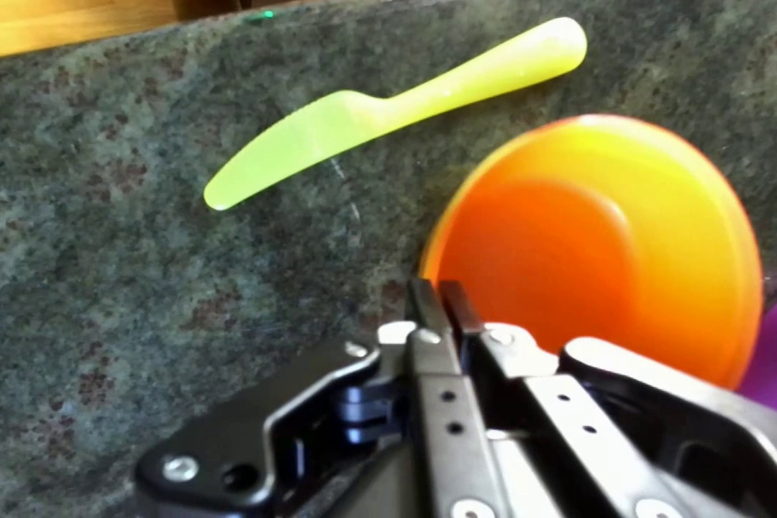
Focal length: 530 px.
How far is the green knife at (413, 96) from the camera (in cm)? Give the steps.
Real size: about 16.7 cm
Edges: (212, 178), (582, 29)
Apparent size = sqrt((582 - 212)^2 + (178 - 29)^2) = 399 px
Distance = focal length * real size / apparent size = 530 * 16.7 / 399 = 22.2 cm
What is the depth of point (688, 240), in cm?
18.2
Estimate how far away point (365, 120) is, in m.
0.213
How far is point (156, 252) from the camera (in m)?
0.205
